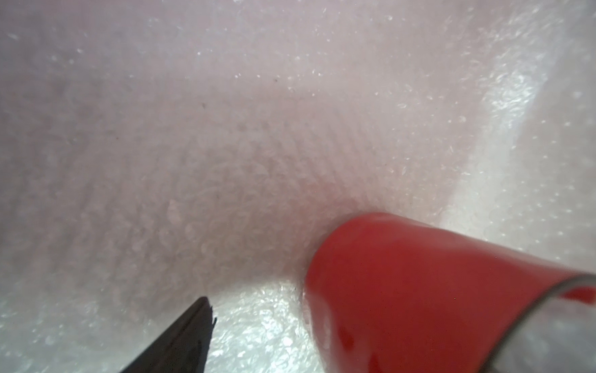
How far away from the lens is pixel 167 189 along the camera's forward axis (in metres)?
0.10

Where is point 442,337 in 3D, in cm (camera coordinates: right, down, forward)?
(4.0, 3.9, 6.2)

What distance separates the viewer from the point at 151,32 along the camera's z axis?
3.64 inches

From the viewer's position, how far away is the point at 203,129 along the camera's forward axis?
0.335ft

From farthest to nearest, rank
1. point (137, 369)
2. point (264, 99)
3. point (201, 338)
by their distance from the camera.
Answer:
1. point (264, 99)
2. point (201, 338)
3. point (137, 369)

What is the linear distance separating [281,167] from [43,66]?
0.10 m

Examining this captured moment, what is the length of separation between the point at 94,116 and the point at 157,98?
23mm

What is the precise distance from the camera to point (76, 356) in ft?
0.32

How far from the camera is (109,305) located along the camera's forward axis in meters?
0.10

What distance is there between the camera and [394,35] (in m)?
0.13

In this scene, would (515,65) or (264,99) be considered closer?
(264,99)

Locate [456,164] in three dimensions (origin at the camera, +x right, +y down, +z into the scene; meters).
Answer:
(0.109, -0.014, 0.151)

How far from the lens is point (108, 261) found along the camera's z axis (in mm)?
96

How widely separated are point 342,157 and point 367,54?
0.178 ft

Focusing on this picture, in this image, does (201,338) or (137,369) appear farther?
(201,338)

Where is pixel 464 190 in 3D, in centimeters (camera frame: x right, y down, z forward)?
(11.8, 0.3, 15.6)

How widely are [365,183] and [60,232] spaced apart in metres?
0.14

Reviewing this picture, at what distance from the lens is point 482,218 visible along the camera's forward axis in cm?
16.5

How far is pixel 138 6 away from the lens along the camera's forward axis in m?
0.09

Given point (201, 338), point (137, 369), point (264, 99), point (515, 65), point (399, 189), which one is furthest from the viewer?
point (515, 65)

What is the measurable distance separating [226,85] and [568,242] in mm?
323

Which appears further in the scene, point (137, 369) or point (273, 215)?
point (273, 215)

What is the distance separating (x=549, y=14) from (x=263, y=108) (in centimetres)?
24.1
